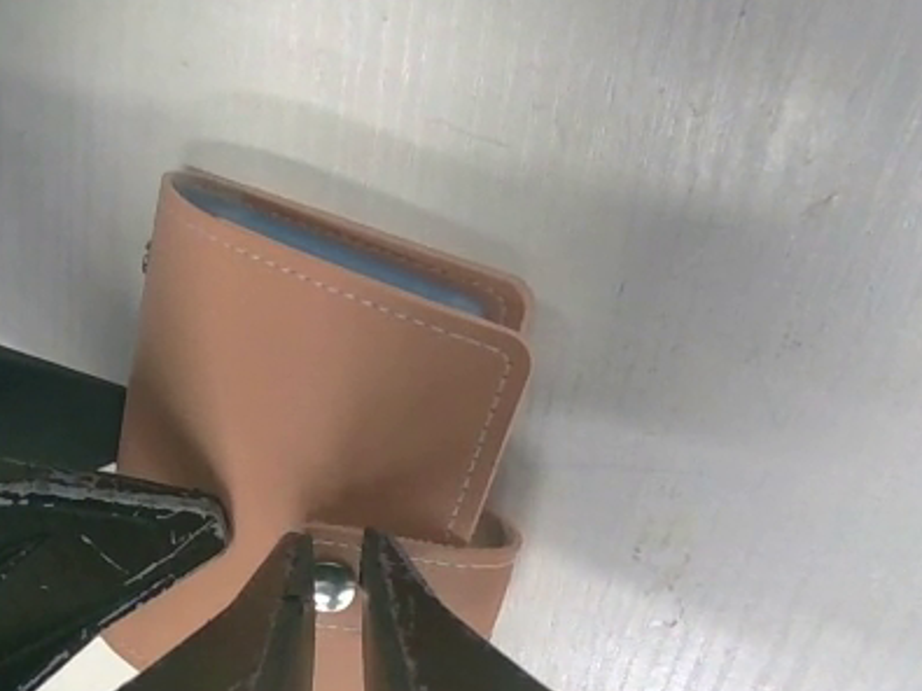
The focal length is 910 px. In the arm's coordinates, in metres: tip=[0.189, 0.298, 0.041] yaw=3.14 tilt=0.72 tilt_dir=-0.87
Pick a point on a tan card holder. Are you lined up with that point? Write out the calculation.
Tan card holder: pixel (334, 386)
Going straight down, the gripper lands at: (360, 533)
Offset right in the picture ≈ -0.005 m
Offset up in the picture ≈ 0.025 m
Picture right, in the arm's axes = (cos(yaw), sin(yaw)) = (cos(3.14), sin(3.14)) = (-1.000, 0.002)
Picture up, in the arm's axes = (-sin(yaw), cos(yaw)) = (-0.002, -1.000)
Move = offset right × picture right + offset up × picture up = -0.005 × (-1.000, 0.002) + 0.025 × (-0.002, -1.000) = (0.005, -0.025) m
Target = tip + move = (0.189, 0.298) + (0.005, -0.025) = (0.194, 0.273) m
Length of the move = √(0.005² + (-0.025)²) = 0.025 m
Lined up (within 0.02 m)? 0.025 ≥ 0.02, so no
